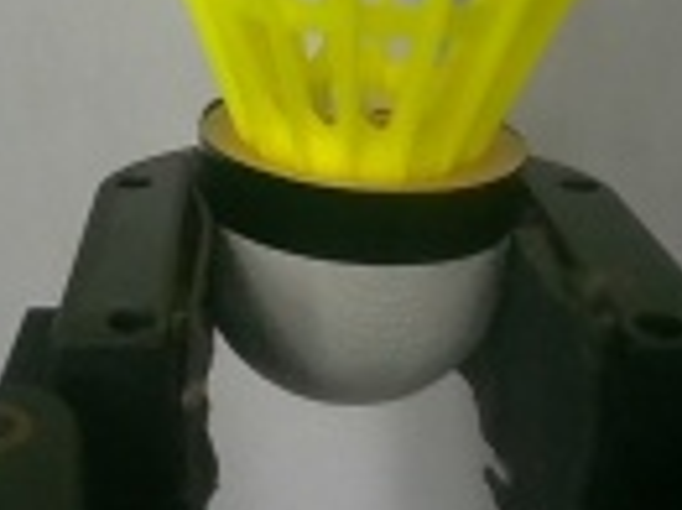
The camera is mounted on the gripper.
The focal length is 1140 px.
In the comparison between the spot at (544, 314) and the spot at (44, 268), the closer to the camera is the spot at (544, 314).
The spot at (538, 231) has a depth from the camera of 9.1 cm.
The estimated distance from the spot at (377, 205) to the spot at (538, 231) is 1.9 cm.
